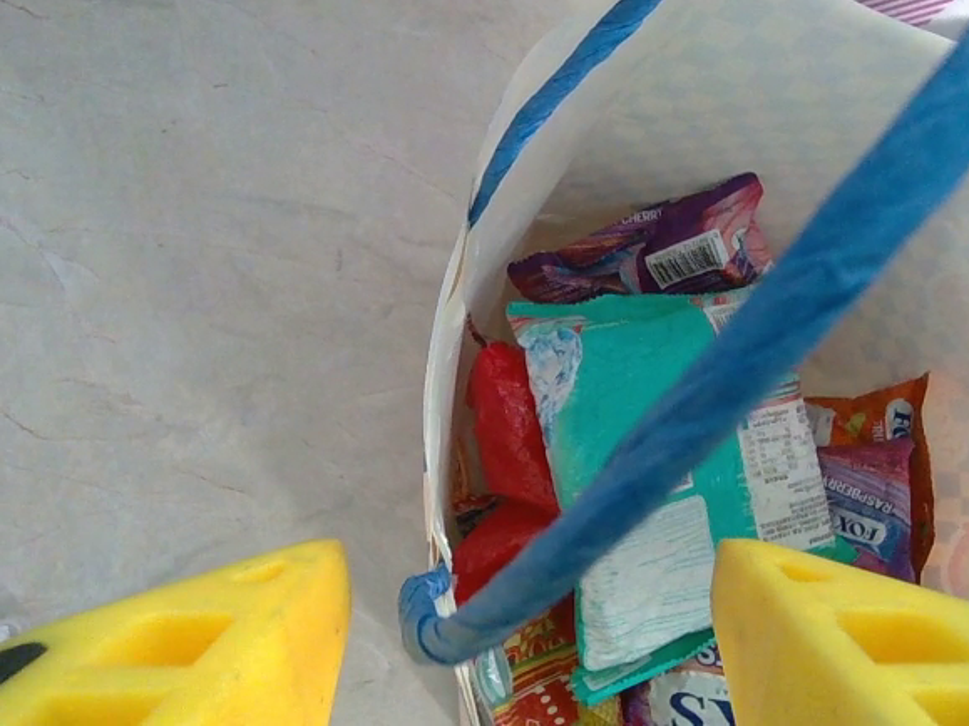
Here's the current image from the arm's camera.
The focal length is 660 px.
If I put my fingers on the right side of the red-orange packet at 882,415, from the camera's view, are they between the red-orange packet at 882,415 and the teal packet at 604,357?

no

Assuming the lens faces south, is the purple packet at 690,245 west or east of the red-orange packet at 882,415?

east

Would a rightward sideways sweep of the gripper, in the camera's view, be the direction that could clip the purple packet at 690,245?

yes

